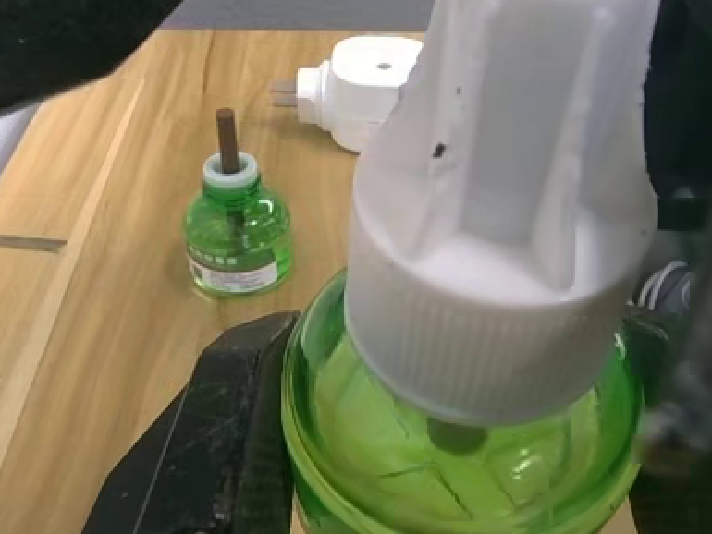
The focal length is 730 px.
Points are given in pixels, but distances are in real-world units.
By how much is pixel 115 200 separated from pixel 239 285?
0.296 feet

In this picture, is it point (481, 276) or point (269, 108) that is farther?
point (269, 108)

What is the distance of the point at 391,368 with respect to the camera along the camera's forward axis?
64mm

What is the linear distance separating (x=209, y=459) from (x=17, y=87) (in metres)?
0.039

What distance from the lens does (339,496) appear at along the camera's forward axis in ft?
0.234

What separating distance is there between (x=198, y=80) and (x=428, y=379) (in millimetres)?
405

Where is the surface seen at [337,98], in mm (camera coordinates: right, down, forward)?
(-9, -85, 372)

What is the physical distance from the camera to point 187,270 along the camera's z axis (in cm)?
30.8

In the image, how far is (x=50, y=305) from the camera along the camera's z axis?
291mm

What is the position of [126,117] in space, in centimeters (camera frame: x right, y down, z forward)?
(-12.4, -8.1, 40.4)

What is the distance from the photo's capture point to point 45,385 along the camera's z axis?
0.260 metres

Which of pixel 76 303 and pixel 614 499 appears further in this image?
pixel 76 303

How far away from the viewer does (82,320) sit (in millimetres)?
284

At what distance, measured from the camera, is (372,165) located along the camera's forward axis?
2.40 inches

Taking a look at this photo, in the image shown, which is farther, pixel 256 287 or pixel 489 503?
pixel 256 287

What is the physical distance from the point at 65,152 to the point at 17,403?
16.6 centimetres

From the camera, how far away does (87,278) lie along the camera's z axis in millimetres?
304
